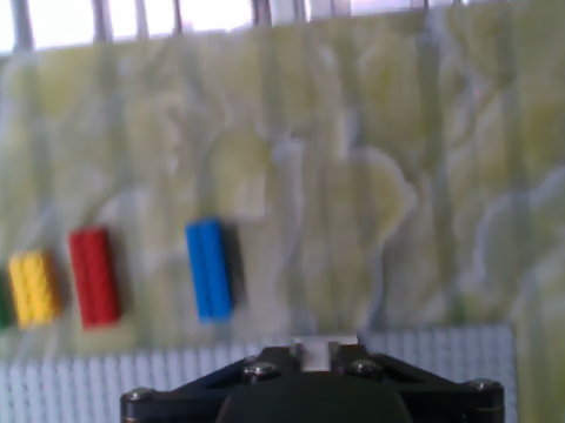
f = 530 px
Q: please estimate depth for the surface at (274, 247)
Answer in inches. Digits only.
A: 10.8
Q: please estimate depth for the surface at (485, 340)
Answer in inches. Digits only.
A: 10.6
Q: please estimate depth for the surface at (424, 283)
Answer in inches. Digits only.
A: 10.7
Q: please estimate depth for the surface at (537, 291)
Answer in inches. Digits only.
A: 10.5
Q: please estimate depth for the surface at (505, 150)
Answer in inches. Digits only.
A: 10.5
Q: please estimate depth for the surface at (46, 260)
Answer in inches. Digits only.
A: 10.9
